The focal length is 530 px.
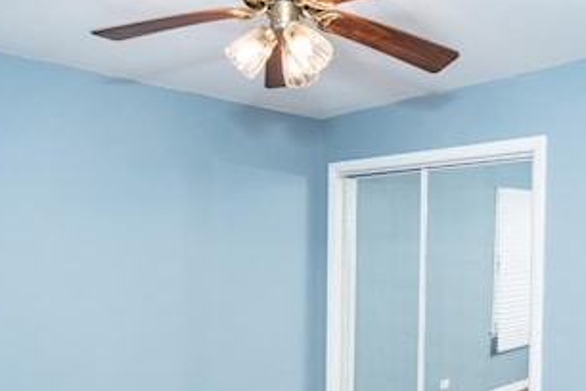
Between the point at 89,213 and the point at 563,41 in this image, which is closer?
the point at 563,41

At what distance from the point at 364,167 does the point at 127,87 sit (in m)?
1.51

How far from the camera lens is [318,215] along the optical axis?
3.95 m

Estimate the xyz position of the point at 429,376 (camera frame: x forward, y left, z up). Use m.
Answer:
(3.28, -0.90, -1.19)

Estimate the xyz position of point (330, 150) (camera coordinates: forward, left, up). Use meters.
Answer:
(3.94, -0.30, 0.31)

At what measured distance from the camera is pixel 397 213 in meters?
3.54

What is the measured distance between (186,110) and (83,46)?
30.7 inches

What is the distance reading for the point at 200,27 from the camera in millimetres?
2363

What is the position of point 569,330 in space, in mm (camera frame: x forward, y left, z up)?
(2378, -1353, -658)

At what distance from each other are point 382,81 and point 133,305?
6.17 ft

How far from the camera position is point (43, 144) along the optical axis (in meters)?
2.95

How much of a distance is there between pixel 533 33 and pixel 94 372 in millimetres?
2759

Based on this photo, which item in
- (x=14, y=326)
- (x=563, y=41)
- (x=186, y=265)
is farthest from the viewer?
(x=186, y=265)

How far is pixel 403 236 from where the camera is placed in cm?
348

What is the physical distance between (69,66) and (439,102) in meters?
2.01

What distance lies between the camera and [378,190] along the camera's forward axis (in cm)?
370

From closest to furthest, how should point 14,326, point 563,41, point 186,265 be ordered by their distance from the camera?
point 563,41, point 14,326, point 186,265

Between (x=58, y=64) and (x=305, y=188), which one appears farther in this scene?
(x=305, y=188)

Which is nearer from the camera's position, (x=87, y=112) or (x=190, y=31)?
(x=190, y=31)

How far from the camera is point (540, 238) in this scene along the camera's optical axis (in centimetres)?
253

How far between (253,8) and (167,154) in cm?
196

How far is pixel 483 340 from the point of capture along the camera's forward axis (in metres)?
3.13

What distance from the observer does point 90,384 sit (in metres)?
2.97
